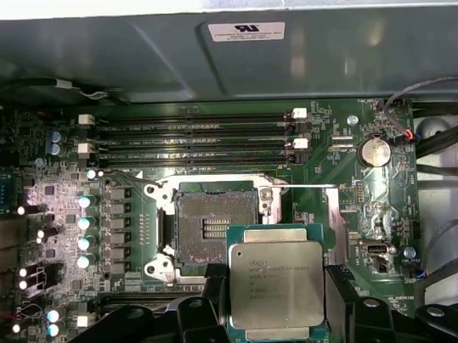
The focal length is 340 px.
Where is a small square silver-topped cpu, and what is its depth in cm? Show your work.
Position in the image: (278, 282)
Edge pixels: (275, 242), (278, 328)
Size in pixels = √((278 − 275)² + (328 − 242)²) = 86 px
True size ≈ 3.8 cm
Distance = focal length × true size / size in pixels = 340 × 3.8 / 86 = 15.0 cm
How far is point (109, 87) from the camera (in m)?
0.215
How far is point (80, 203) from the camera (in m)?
0.233
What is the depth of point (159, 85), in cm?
20.8
